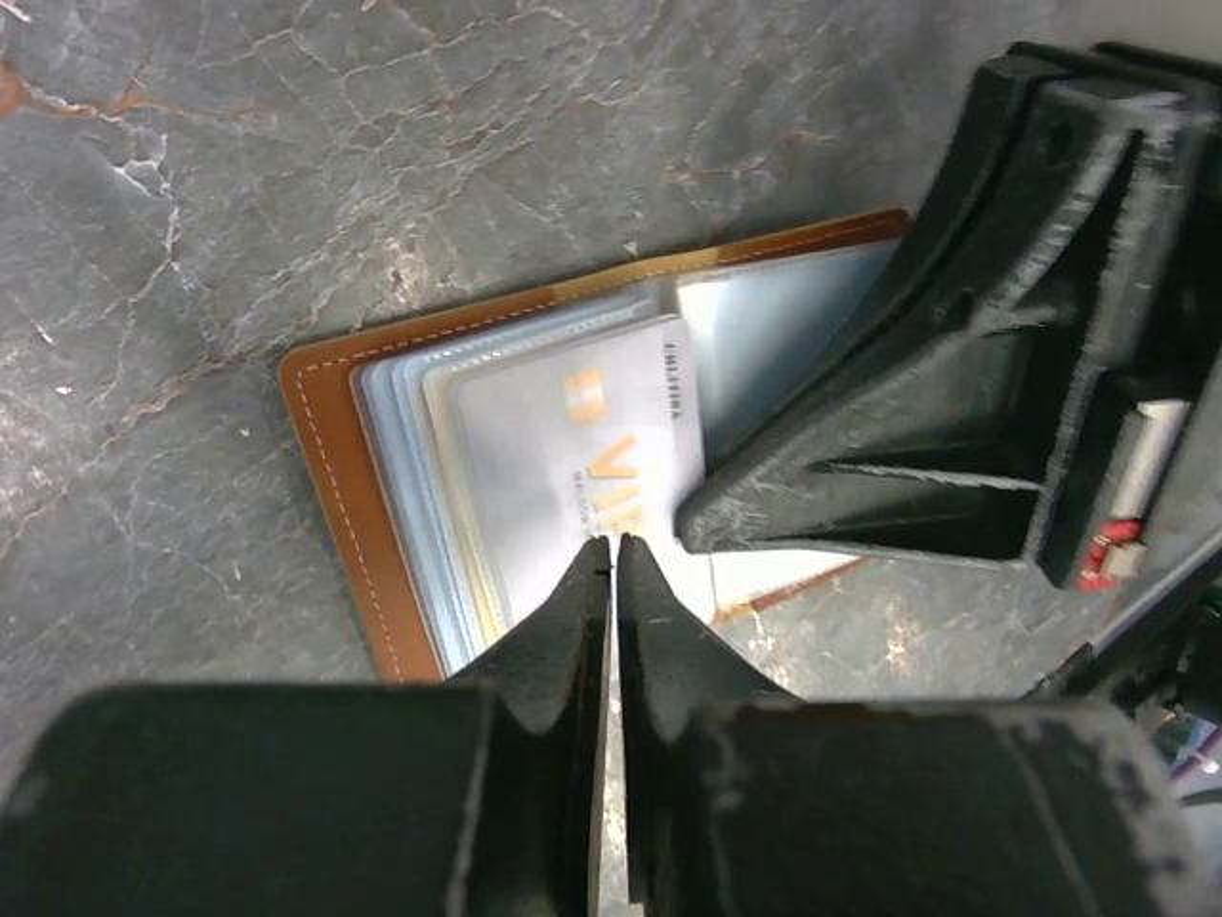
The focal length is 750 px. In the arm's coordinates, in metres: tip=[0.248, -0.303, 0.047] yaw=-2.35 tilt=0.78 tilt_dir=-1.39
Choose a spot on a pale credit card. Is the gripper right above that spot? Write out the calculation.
Pale credit card: at (579, 430)
Spot straight below the gripper: (563, 526)
Offset right in the image ≈ 0.003 m
Offset up in the image ≈ 0.023 m
Image right, in the arm's axes = (cos(yaw), sin(yaw)) = (cos(-2.35), sin(-2.35)) = (-0.703, -0.711)
Image up, in the arm's axes = (-sin(yaw), cos(yaw)) = (0.711, -0.703)
Move = offset right × image right + offset up × image up = 0.003 × (-0.703, -0.711) + 0.023 × (0.711, -0.703) = (0.014, -0.018) m
New position = tip + move = (0.248, -0.303) + (0.014, -0.018) = (0.262, -0.321) m
Length of the move = √(0.014² + (-0.018)²) = 0.023 m
Lined up (within 0.02 m)? 0.023 ≥ 0.02, so no
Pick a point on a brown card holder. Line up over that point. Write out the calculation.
Brown card holder: at (316, 371)
Spot straight below the gripper: (563, 526)
Offset right in the image ≈ -0.048 m
Offset up in the image ≈ 0.037 m
Image right, in the arm's axes = (cos(yaw), sin(yaw)) = (cos(-2.35), sin(-2.35)) = (-0.703, -0.711)
Image up, in the arm's axes = (-sin(yaw), cos(yaw)) = (0.711, -0.703)
Move = offset right × image right + offset up × image up = -0.048 × (-0.703, -0.711) + 0.037 × (0.711, -0.703) = (0.060, 0.008) m
New position = tip + move = (0.248, -0.303) + (0.060, 0.008) = (0.308, -0.295) m
Length of the move = √(0.060² + 0.008²) = 0.061 m
Lined up before the move (within 0.02 m)? 0.061 ≥ 0.02, so no
